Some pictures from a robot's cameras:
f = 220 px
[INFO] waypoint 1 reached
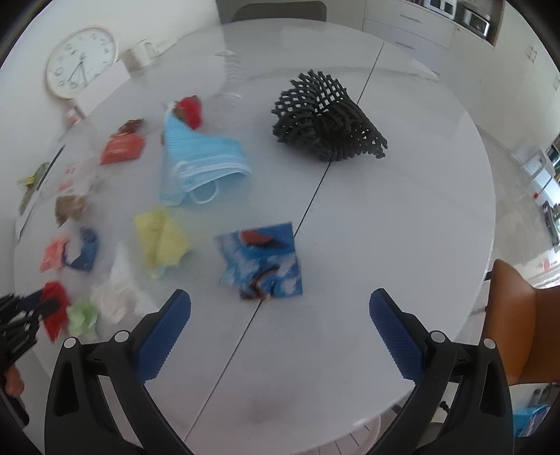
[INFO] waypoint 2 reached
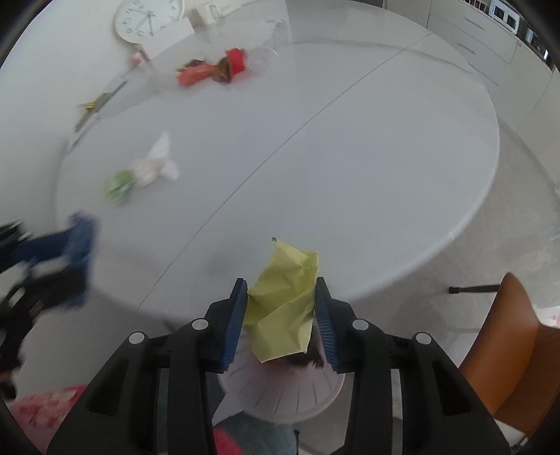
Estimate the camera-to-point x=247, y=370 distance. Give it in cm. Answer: 44.5
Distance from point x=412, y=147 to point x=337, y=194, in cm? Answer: 11.6
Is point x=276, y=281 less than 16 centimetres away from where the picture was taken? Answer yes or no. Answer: Yes
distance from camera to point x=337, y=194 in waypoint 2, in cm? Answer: 19.9
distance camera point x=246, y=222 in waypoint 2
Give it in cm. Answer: 20.5
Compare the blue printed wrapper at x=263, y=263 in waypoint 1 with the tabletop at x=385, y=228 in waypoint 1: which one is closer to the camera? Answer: blue printed wrapper
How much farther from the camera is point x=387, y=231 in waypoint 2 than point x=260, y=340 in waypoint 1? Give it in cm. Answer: 3.0
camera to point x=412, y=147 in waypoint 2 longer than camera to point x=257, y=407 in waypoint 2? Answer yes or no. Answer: No
